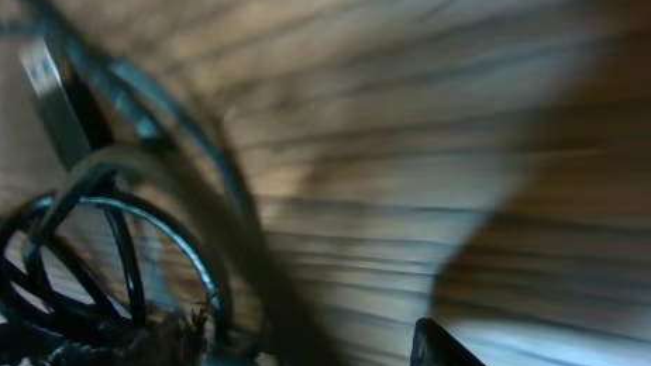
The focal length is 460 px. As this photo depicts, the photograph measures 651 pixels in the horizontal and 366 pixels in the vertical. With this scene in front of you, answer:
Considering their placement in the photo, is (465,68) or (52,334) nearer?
(465,68)

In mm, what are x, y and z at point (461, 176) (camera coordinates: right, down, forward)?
(25, -1, 86)

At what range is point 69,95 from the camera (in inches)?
5.11

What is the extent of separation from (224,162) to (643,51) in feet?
0.281

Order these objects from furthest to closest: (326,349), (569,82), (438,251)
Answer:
(326,349)
(438,251)
(569,82)

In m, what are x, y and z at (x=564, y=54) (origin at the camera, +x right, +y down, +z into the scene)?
(0.036, -0.020, 0.070)

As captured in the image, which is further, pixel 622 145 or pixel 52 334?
pixel 52 334

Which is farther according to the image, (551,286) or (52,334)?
(52,334)

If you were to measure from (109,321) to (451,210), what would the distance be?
0.121 m

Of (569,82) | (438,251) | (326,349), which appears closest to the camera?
(569,82)

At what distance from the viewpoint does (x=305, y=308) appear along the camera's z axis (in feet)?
0.399

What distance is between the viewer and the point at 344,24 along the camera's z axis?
84 millimetres

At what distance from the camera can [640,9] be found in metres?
0.063

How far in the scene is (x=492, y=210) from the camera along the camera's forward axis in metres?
0.086

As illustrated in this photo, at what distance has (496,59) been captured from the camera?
0.074m

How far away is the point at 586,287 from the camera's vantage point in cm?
8.4

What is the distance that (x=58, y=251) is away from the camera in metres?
0.171

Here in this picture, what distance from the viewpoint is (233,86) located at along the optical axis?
4.00 inches

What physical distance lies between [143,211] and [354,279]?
0.067 m

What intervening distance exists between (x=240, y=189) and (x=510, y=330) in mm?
68

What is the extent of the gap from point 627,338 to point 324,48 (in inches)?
3.03

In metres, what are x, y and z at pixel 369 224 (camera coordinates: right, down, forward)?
(0.010, 0.009, 0.100)
